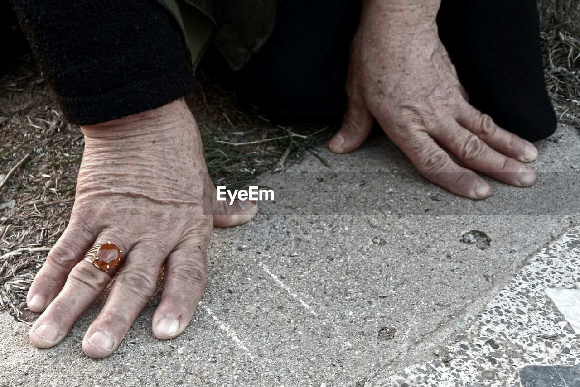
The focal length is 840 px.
### Tell me the distance from the viewpoint to the orange gemstone ring at pixel [103, 255].
49.9 centimeters

### Looking at this photo, what's the depth of point [94, 67]?
49.5 centimeters

### Which of these two is further from the camera: point [462, 274], point [346, 7]?
point [346, 7]

### Measure how far the orange gemstone ring at pixel [103, 255] and point [462, 274] are from each other.
21.8 centimeters

### What depth would a depth sensor at the camera report for point [498, 42]?
61.8 centimeters

